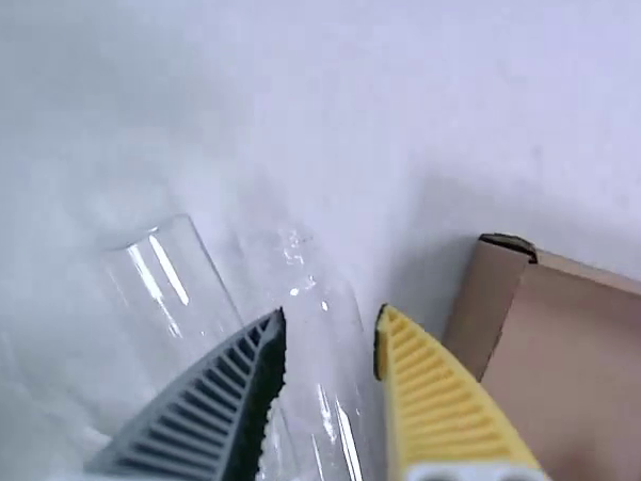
| the box @ (577, 353) z-depth | 23 centimeters. |
| pixel (204, 402) z-depth | 9 centimeters. |
| pixel (339, 380) z-depth | 22 centimeters. |
